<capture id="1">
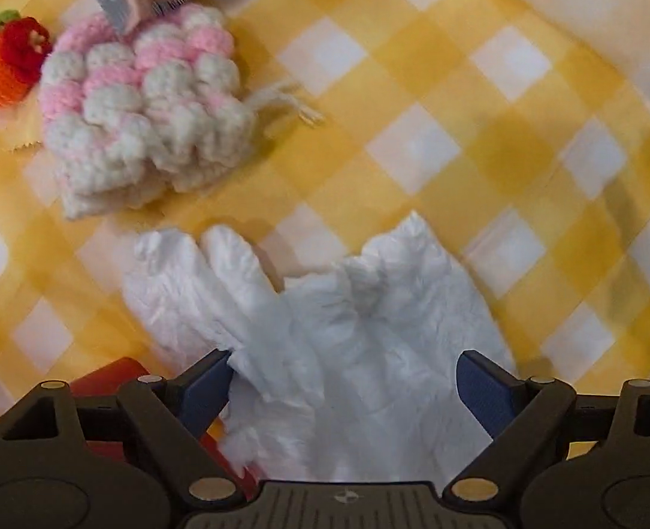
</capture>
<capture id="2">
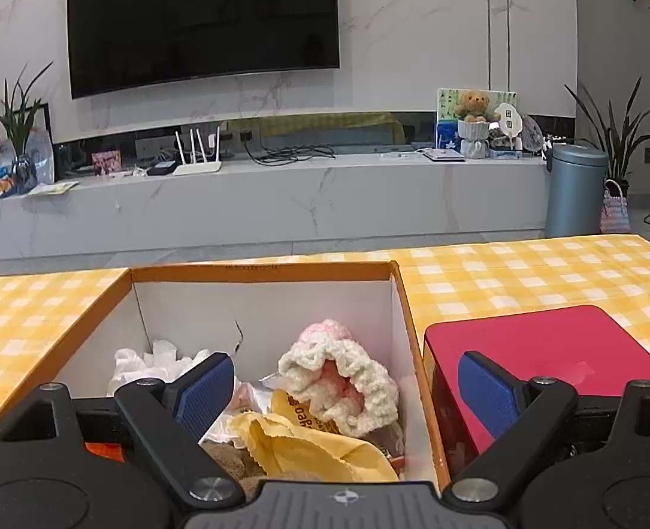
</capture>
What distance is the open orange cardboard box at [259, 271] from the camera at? Around 0.319 meters.
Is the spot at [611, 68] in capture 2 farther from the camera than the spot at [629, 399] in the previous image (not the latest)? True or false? True.
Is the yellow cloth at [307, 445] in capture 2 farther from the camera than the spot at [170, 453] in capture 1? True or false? True.
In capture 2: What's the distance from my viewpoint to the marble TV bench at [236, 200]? Around 1.692 meters.
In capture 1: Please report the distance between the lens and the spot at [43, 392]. Around 0.083 meters.
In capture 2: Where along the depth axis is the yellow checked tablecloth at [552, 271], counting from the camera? Around 0.523 meters.
